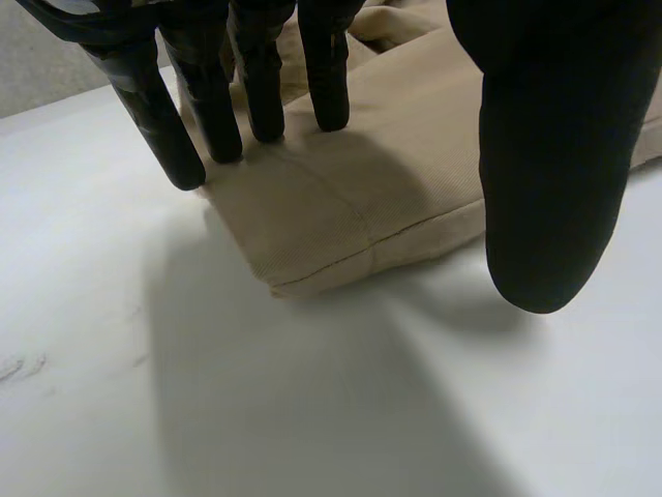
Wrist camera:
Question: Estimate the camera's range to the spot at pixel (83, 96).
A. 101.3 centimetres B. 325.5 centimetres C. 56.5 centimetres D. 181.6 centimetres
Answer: C.

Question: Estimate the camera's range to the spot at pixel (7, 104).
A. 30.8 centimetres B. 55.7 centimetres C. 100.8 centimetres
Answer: B.

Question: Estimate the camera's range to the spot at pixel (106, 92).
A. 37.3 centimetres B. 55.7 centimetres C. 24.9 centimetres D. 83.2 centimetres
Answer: B.

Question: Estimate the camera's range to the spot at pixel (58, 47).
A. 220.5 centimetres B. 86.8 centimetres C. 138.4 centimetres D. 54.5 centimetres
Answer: D.

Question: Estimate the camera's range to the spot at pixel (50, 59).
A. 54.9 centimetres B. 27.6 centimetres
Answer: A.

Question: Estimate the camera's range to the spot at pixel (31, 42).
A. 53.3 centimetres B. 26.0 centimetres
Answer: A.

